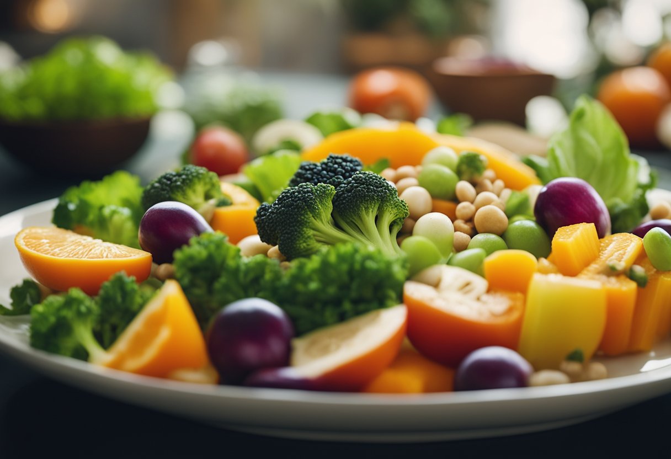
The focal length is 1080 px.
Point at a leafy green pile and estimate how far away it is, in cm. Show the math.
Position in the image: (291, 285)
Edge pixels: (176, 275), (401, 287)
Apparent size = sqrt((401 - 176)^2 + (287 - 275)^2) = 225 px
Real size ≈ 9.9 cm
Distance = focal length * real size / apparent size = 1080 * 9.9 / 225 = 47.5 cm
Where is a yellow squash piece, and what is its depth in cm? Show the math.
Position in the image: (416, 147)
Edge pixels: (308, 149), (533, 171)
Apparent size = sqrt((533 - 308)^2 + (171 - 149)^2) = 226 px
Real size ≈ 13.5 cm
Distance = focal length * real size / apparent size = 1080 * 13.5 / 226 = 64.5 cm
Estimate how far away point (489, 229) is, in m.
0.55
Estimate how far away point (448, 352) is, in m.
0.47
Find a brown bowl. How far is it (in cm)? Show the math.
Position in the image: (488, 87)
Edge pixels: (428, 78), (552, 92)
Apparent size = sqrt((552 - 428)^2 + (92 - 78)^2) = 125 px
Real size ≈ 10.9 cm
Distance = focal length * real size / apparent size = 1080 * 10.9 / 125 = 94.2 cm
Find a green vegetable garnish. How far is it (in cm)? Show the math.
Position in the image: (598, 162)
Edge pixels: (567, 126), (642, 217)
Apparent size = sqrt((642 - 567)^2 + (217 - 126)^2) = 118 px
Real size ≈ 7.0 cm
Distance = focal length * real size / apparent size = 1080 * 7.0 / 118 = 64.1 cm
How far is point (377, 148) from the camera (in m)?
0.65
